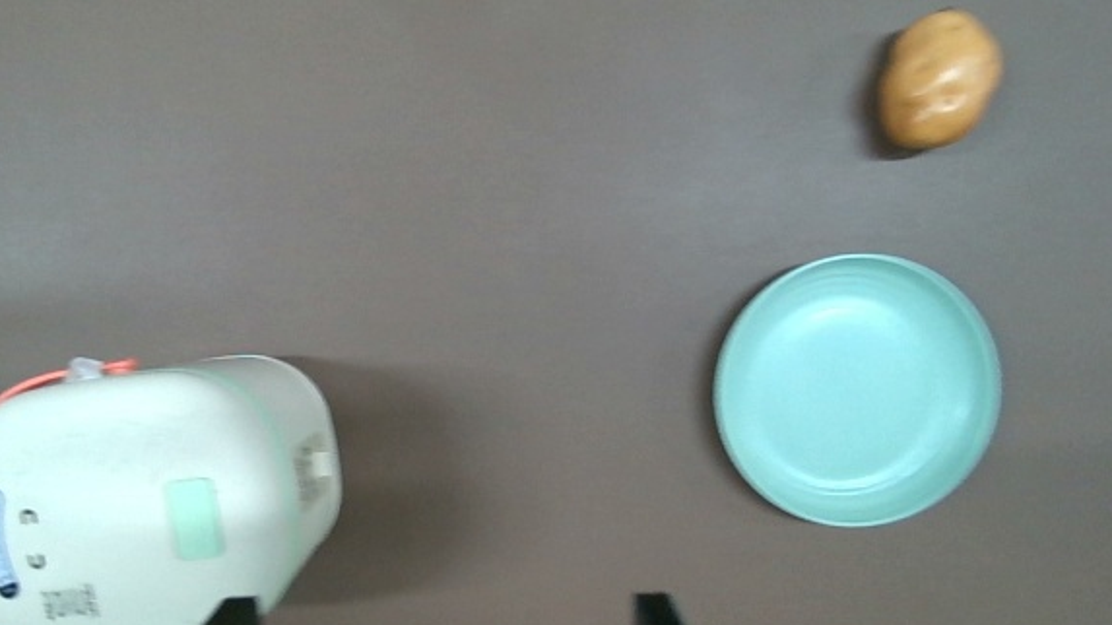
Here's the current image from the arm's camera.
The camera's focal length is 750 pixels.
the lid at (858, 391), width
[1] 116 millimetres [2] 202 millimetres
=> 2
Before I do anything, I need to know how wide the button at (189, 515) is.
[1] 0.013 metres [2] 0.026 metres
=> 2
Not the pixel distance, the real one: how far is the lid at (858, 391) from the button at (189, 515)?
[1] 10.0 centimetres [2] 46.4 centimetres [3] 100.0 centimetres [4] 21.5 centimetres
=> 2
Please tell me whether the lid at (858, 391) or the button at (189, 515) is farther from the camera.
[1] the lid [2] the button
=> 1
